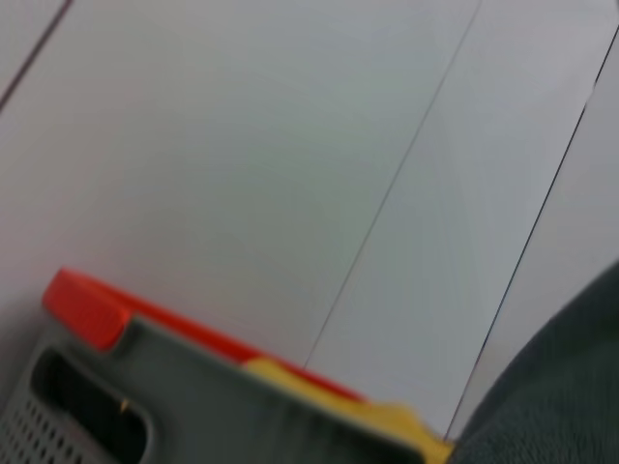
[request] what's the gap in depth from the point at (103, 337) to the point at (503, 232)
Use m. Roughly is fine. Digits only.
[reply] 0.58
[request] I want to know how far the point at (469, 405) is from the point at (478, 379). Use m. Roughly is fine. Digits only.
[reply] 0.04
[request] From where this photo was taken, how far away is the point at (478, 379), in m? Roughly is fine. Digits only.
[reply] 0.87
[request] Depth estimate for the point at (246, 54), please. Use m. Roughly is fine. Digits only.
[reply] 0.46
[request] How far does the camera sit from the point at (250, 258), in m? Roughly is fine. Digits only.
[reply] 0.51
